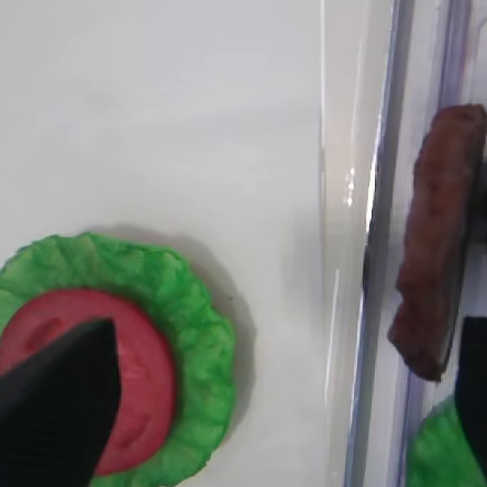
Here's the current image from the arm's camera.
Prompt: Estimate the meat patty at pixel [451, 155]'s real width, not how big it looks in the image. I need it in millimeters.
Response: About 15 millimeters across.

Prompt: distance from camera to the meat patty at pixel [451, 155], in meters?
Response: About 0.148 meters from the camera.

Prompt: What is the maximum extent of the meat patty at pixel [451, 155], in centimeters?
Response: close to 8.2 centimeters

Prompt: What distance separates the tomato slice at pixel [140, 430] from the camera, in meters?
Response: Close to 0.227 meters.

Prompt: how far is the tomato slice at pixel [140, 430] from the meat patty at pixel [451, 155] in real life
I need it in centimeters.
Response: Roughly 16.9 centimeters.

